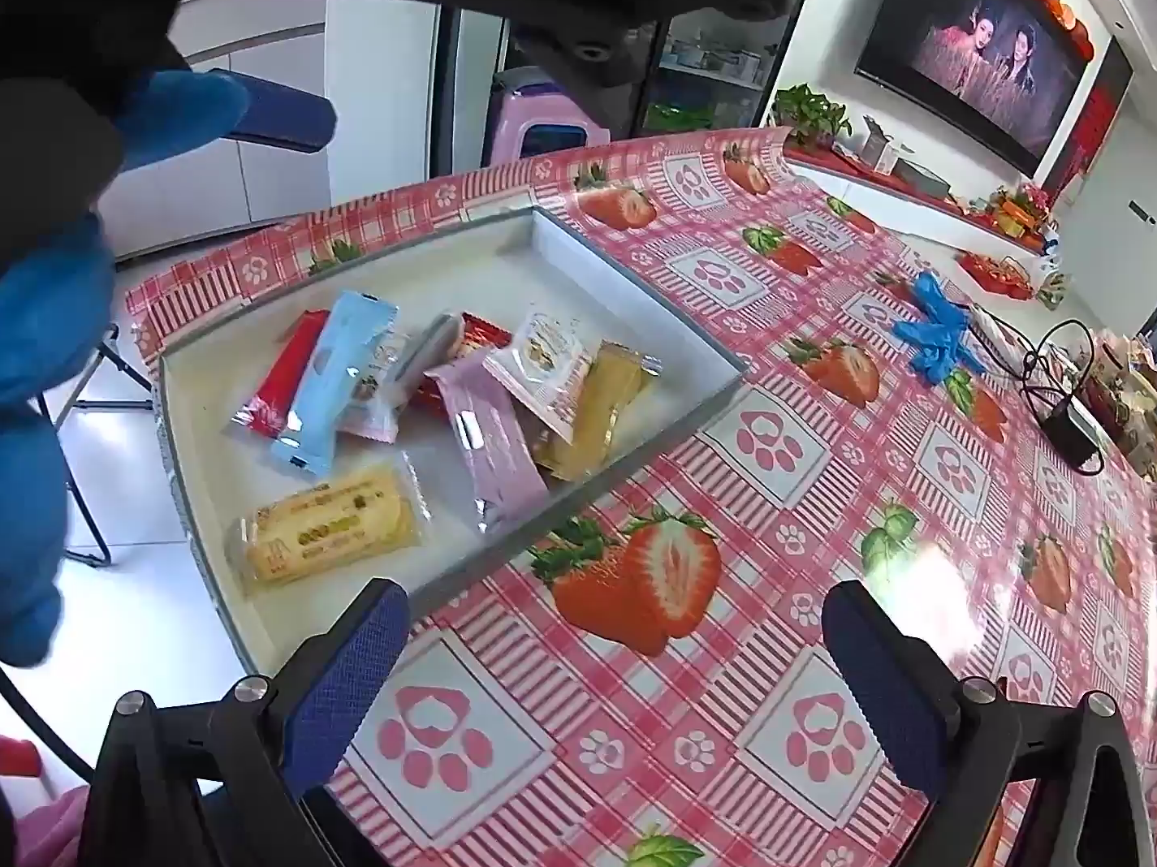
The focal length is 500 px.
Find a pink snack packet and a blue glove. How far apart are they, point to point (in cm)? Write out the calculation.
Pink snack packet: pixel (507, 483), depth: about 22.4 cm
Blue glove: pixel (935, 339), depth: about 41.1 cm
Difference in the image plane: about 38.1 cm
Depth difference = 41.1 - 22.4 = 18.7 cm
Straight-line distance = sqrt(difference in the image plane^2 + depth difference^2) = sqrt(38.1^2 + 18.7^2) = 42.4 cm
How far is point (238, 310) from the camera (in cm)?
22.7
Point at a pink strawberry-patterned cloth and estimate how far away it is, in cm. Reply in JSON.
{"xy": [520, 750], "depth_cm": 16.8}
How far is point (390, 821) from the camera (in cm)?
13.6
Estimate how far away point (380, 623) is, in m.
0.09
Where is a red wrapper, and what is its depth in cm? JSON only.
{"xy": [268, 406], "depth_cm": 21.7}
